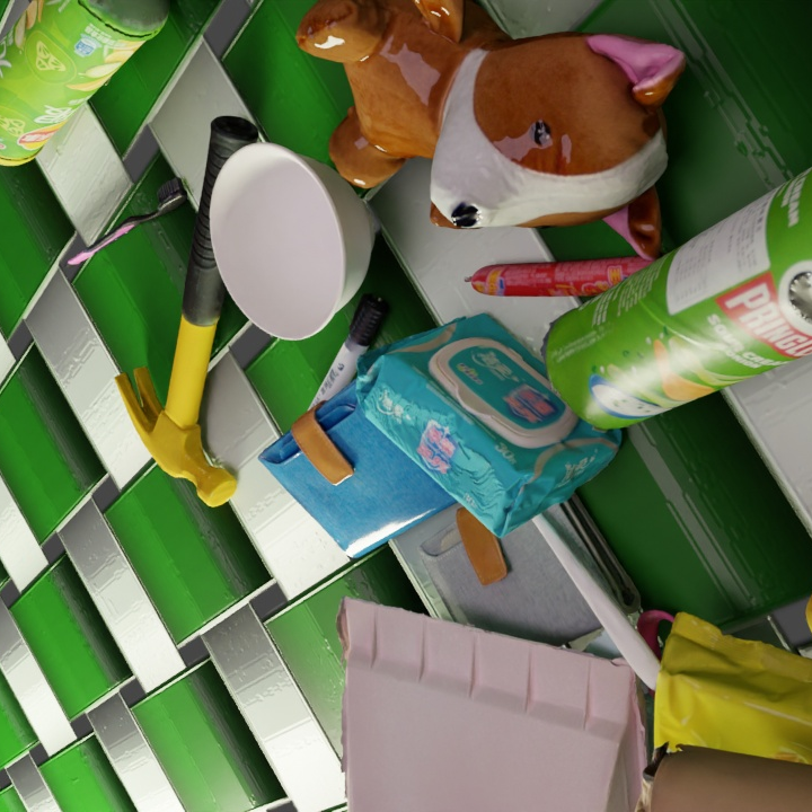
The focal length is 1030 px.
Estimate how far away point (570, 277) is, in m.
0.55
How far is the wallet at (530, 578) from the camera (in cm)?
64.0
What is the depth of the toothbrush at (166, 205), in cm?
81.0
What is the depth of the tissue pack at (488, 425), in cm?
57.9
